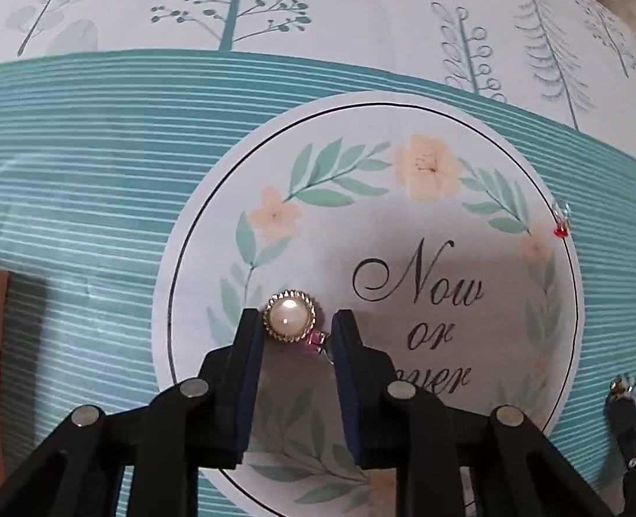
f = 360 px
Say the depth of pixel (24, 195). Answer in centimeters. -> Roughly 12.1 centimeters.
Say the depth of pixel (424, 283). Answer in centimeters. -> Roughly 14.3 centimeters.
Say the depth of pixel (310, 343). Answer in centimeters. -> Roughly 13.3 centimeters.
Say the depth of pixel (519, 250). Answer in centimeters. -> Roughly 15.3 centimeters.
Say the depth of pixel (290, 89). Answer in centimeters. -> Roughly 14.6 centimeters.
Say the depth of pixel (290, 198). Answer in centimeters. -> Roughly 13.9 centimeters.
